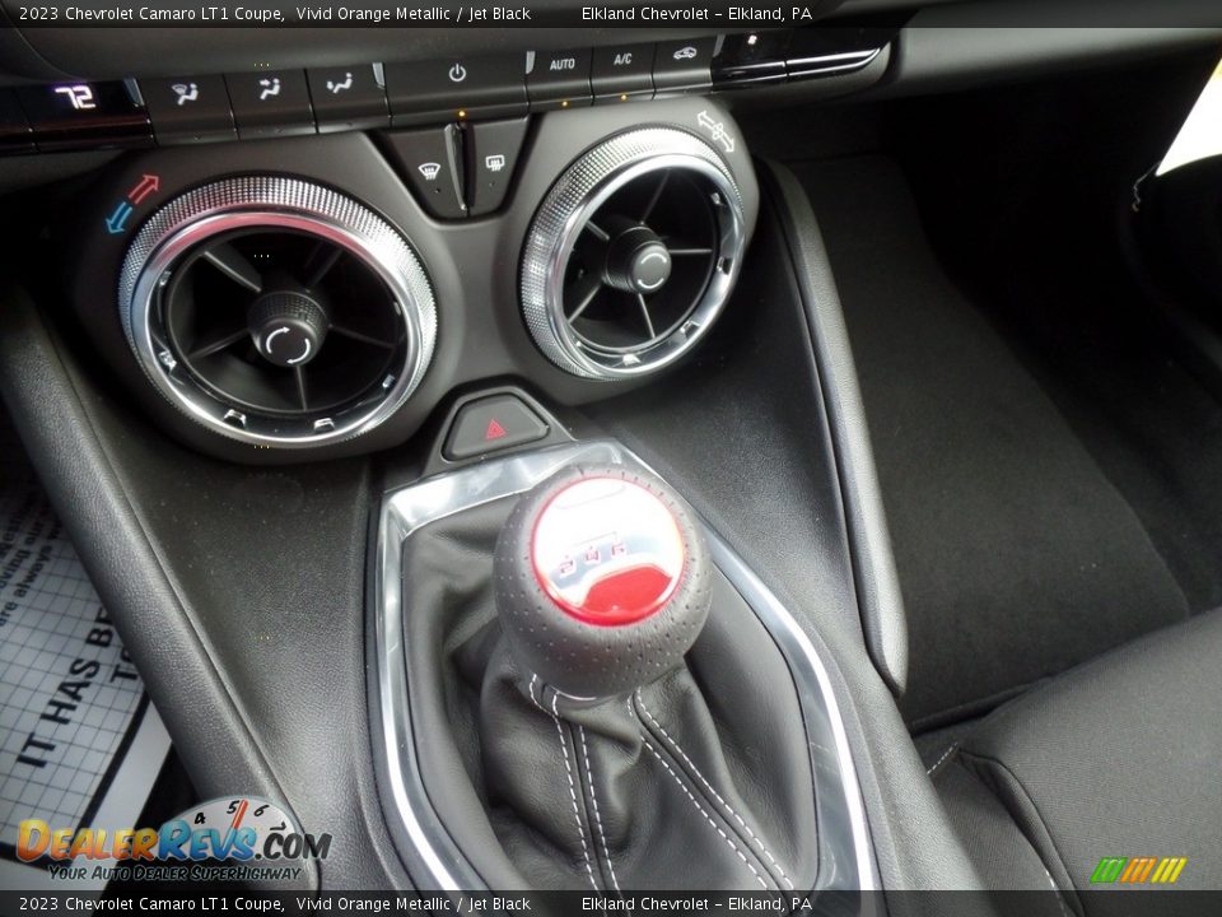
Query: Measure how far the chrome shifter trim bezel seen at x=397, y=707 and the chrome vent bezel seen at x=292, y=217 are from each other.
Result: 0.149 metres
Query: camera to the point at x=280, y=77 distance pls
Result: 0.353 metres
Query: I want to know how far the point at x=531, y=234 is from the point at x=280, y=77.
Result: 0.090 metres
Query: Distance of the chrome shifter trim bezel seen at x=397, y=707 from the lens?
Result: 0.388 metres
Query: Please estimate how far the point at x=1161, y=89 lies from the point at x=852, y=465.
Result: 0.284 metres
